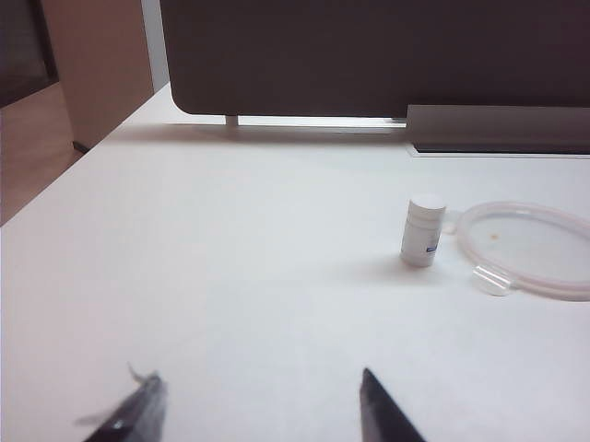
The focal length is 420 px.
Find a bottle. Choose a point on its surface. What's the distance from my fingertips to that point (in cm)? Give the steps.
Where the fingertips would meet: pixel (261, 389), depth ≈ 9.5 cm
Bottle: pixel (427, 207), depth ≈ 37.2 cm
Forward = object depth - fingertip depth = 37.2 - 9.5 = 27.7 cm
Right of the fingertips ≈ 12.0 cm
Down from the fingertips ≈ -5.1 cm
Total distance = sqrt(forward^2 + right^2 + down^2) = sqrt(27.7^2 + 12.0^2 + (-5.1)^2) = 30.6 cm
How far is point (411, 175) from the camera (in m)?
0.599
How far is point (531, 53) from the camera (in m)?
0.715
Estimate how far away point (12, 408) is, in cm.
26.2
